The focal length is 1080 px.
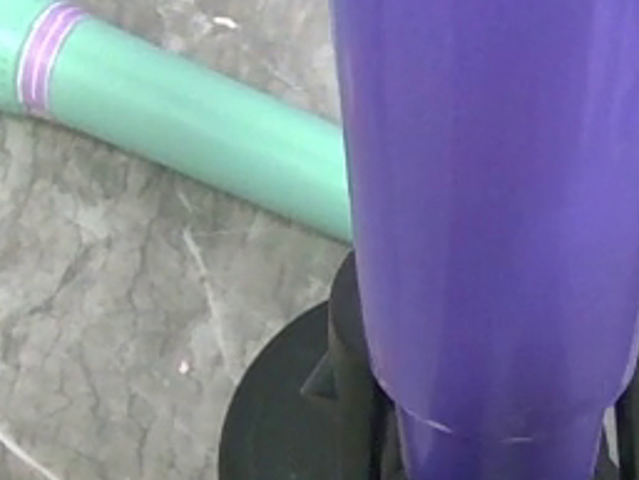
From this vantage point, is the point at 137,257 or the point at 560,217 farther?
the point at 137,257

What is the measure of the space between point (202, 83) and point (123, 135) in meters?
0.030

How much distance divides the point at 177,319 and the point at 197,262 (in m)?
0.021

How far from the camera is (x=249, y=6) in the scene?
40.5cm

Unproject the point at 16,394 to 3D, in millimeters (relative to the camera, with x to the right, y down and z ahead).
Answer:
(-88, 47, 340)

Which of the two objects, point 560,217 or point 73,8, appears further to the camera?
point 73,8

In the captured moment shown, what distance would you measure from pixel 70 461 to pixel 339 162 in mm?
119

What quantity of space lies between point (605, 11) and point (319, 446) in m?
0.244

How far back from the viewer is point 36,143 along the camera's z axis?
38.1 cm

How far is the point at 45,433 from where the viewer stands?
0.333 meters

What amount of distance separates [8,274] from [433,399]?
0.851 feet

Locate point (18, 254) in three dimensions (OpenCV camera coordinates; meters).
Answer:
(-0.091, 0.006, 0.362)

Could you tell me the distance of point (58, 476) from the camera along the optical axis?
327mm

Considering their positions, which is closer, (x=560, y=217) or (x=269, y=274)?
(x=560, y=217)

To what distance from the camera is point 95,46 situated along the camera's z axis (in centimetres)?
35.2

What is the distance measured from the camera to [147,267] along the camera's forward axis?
1.175 feet

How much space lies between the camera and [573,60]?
8.8 centimetres

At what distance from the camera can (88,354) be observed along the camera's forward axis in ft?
1.132

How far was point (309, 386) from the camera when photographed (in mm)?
320

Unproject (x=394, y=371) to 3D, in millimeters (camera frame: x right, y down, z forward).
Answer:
(9, 15, 124)
